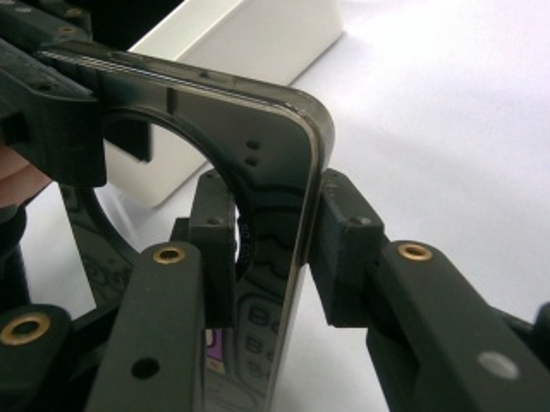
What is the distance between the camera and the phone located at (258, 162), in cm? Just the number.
8.4
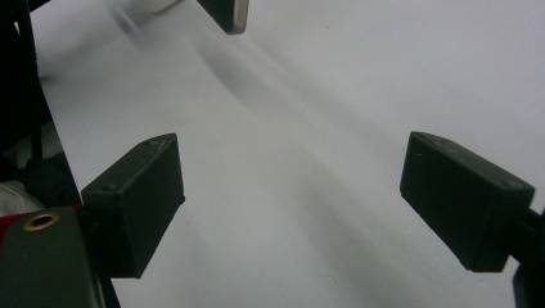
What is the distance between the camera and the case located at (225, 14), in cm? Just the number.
18.0
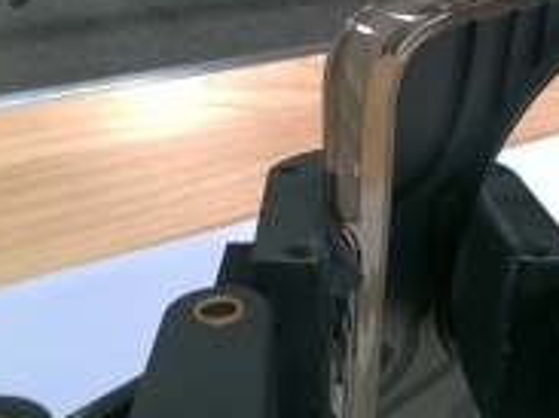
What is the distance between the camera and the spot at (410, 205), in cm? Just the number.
8.1
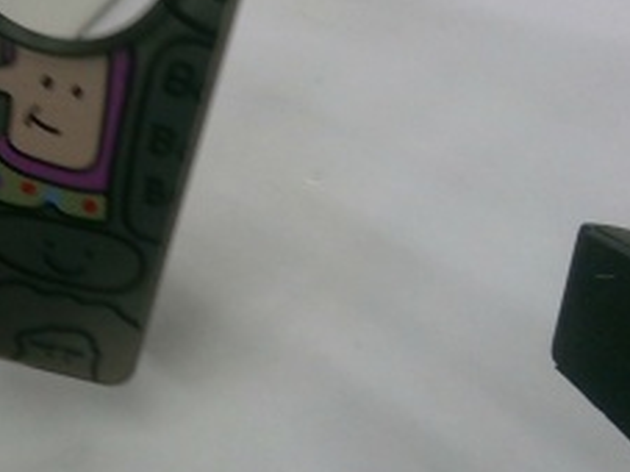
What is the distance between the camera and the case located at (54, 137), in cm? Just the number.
14.2
